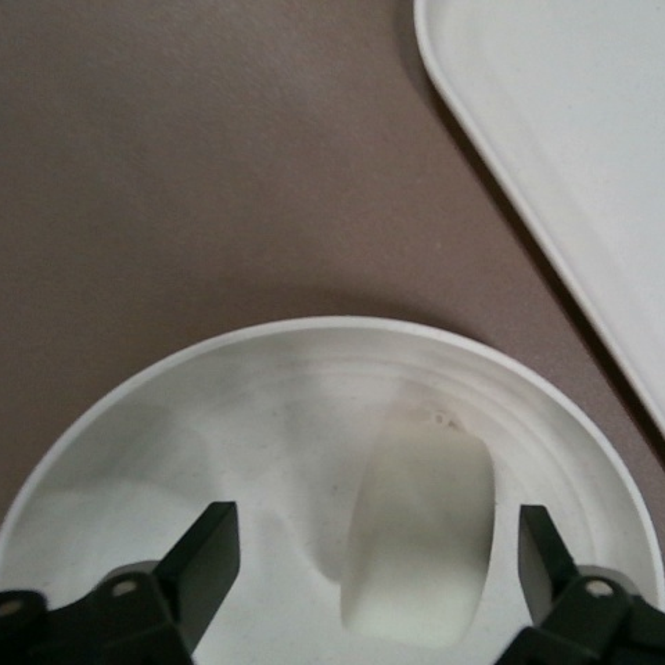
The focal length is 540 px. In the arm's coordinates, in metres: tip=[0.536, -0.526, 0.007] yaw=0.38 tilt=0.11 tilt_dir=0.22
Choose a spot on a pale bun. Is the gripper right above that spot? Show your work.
Pale bun: pixel (416, 541)
Going straight down, the gripper lands at: (377, 541)
Error right in the picture ~ 0.008 m
Error up in the picture ~ 0.015 m
Picture right, in the arm's axes = (cos(yaw), sin(yaw)) = (cos(0.38), sin(0.38)) = (0.929, 0.371)
Picture up, in the arm's axes = (-sin(yaw), cos(yaw)) = (-0.371, 0.929)
Move = error right * picture right + error up * picture up = 0.008 * (0.929, 0.371) + 0.015 * (-0.371, 0.929) = (0.002, 0.017) m
New position = tip + move = (0.536, -0.526) + (0.002, 0.017) = (0.538, -0.509) m
Length of the move = sqrt(0.002**2 + 0.017**2) = 0.017 m
Lined up (within 0.02 m)? 0.017 < 0.02, so yes
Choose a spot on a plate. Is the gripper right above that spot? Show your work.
Plate: pixel (172, 431)
Going straight down, the gripper lands at: (377, 541)
Error right in the picture ~ -0.060 m
Error up in the picture ~ 0.037 m
Picture right, in the arm's axes = (cos(yaw), sin(yaw)) = (cos(0.38), sin(0.38)) = (0.929, 0.371)
Picture up, in the arm's axes = (-sin(yaw), cos(yaw)) = (-0.371, 0.929)
Move = error right * picture right + error up * picture up = -0.060 * (0.929, 0.371) + 0.037 * (-0.371, 0.929) = (-0.069, 0.012) m
New position = tip + move = (0.536, -0.526) + (-0.069, 0.012) = (0.467, -0.514) m
Length of the move = sqrt((-0.069)**2 + 0.012**2) = 0.070 m
Lined up (within 0.02 m)? 0.070 >= 0.02, so no
